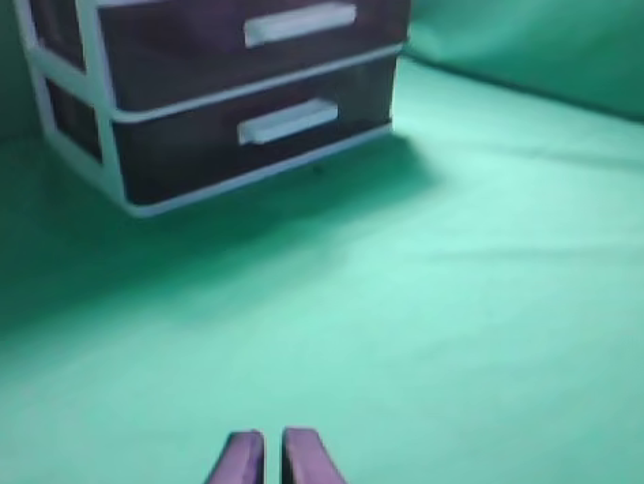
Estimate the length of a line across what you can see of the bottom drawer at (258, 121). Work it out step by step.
Physical span ≈ 7.6 cm
Edge pixels: (252, 94), (269, 165)
Apparent span = √((269 − 252)² + (165 − 94)²) = 73 px
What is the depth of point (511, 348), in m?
0.467
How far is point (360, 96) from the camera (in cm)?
71.4
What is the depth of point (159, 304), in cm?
51.9
